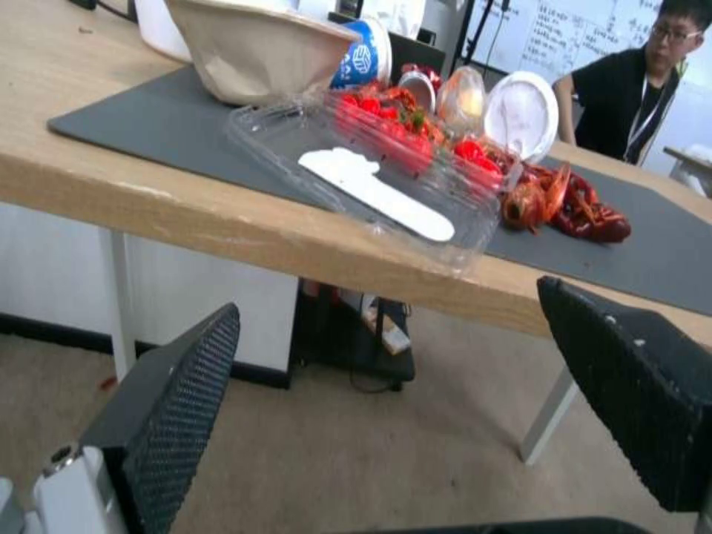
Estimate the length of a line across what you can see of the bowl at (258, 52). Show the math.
True size ≈ 14.2 cm
Edge pixels: (190, 52), (345, 52)
Size in pixels = 345 − 190 = 155 px
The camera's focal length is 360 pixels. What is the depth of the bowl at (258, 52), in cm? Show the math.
Distance = focal length × true size ÷ size in pixels = 360 × 14.2 ÷ 155 = 33.0 cm
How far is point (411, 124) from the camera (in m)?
0.342
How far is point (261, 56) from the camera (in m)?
0.311
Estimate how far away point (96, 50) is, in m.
0.375
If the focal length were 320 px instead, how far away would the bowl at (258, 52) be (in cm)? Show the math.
Distance = focal length × true size ÷ size in pixels = 320 × 14.2 ÷ 155 = 29.3 cm
